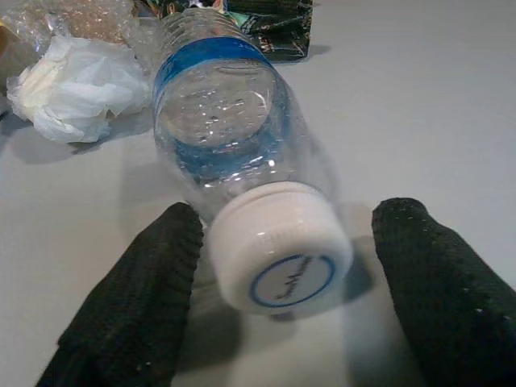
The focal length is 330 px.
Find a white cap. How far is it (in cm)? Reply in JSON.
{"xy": [278, 245], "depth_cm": 6.7}
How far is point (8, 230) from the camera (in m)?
0.12
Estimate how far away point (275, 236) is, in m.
0.07
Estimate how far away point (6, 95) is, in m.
0.18
